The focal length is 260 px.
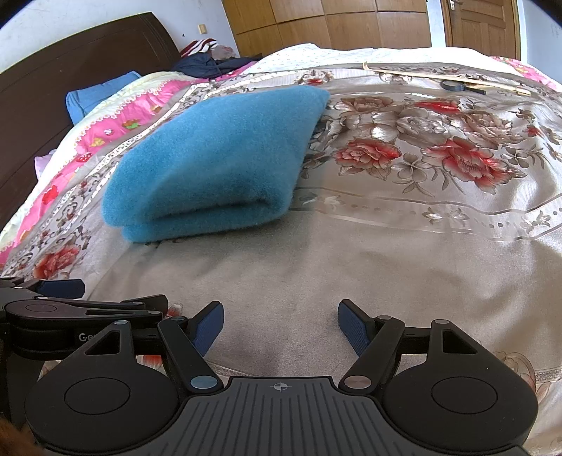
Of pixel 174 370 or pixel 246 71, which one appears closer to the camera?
pixel 174 370

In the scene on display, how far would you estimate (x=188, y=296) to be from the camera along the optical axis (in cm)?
19.3

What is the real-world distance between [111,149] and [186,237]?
53.1cm

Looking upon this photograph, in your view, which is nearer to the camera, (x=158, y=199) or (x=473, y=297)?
(x=473, y=297)

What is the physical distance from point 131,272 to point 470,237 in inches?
12.14

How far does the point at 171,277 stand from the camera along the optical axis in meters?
0.210

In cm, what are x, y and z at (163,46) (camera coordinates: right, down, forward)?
(-66.5, -107.2, 103.5)

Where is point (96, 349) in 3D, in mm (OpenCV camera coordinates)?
(-59, 34, 62)

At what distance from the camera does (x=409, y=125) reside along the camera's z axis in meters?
0.301

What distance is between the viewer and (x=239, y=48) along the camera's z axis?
185.7 cm

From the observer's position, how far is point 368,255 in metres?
0.186

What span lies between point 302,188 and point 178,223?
0.409 ft

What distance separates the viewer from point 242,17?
160.3cm

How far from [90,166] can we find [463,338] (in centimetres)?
73.1

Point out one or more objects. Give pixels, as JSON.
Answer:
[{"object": "small dark ring", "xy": [453, 85]}]

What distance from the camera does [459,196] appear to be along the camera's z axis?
204 millimetres

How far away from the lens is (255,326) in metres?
0.165
